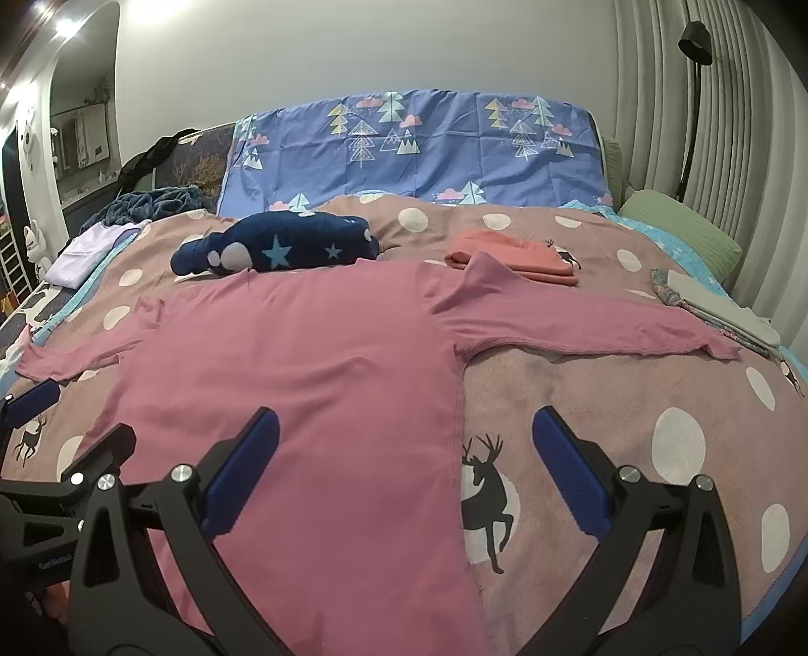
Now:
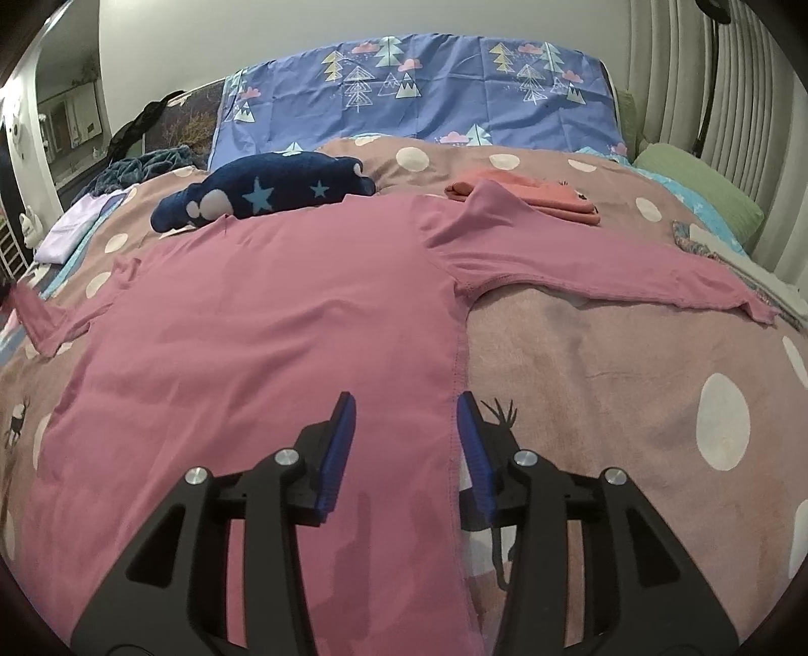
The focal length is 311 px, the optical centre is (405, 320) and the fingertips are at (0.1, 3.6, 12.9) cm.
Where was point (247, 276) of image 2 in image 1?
[274, 332]
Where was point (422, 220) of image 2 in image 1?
[426, 288]
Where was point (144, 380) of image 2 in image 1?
[186, 416]
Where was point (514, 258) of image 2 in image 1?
[502, 323]
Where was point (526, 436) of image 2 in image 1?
[510, 461]
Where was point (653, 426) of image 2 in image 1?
[612, 452]
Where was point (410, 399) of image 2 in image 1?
[420, 437]
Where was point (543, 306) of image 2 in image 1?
[523, 363]
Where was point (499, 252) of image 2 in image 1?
[490, 318]
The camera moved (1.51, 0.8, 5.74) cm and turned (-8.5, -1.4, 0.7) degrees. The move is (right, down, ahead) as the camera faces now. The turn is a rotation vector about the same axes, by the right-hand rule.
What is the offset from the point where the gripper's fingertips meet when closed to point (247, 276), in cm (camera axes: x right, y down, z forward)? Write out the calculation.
Same point in image 1: (274, 332)
Lens distortion: too large to triangulate
Depth by eye ≈ 26.5 cm
Right of the camera ≈ -14.9 cm
Down from the camera ≈ -4.2 cm
Offset = (right, down, depth) - fingertips = (-14.9, -4.2, 26.5) - (0.1, 3.6, 12.9) = (-15.0, -7.8, 13.6) cm
If I closed now, would that point be between the fingertips? no
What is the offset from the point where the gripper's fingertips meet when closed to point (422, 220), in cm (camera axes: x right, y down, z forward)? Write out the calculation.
Same point in image 1: (426, 288)
Lens distortion: too large to triangulate
Depth by eye ≈ 30.7 cm
Right of the camera ≈ 1.8 cm
Down from the camera ≈ -10.2 cm
Offset = (right, down, depth) - fingertips = (1.8, -10.2, 30.7) - (0.1, 3.6, 12.9) = (1.7, -13.8, 17.8) cm
If I closed now, would that point be between the fingertips? no
